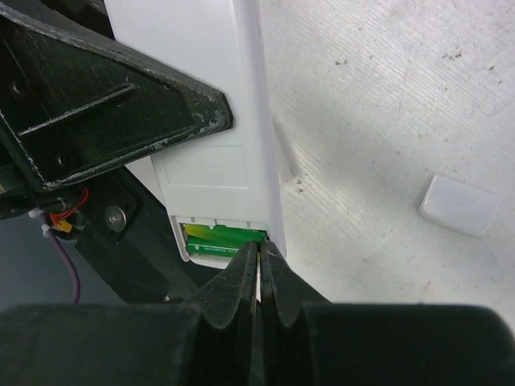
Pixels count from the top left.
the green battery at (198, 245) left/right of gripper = left
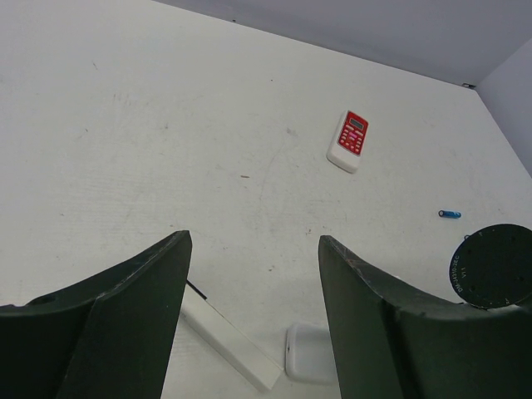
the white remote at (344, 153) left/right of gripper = right
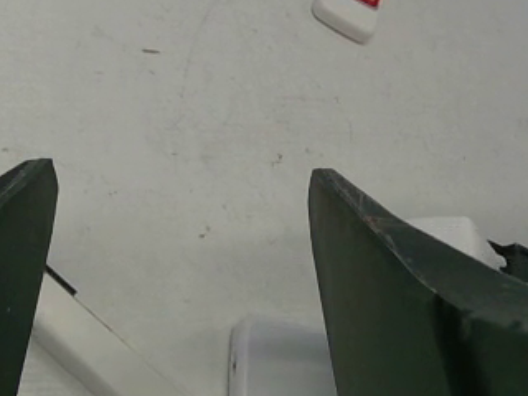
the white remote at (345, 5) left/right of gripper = right
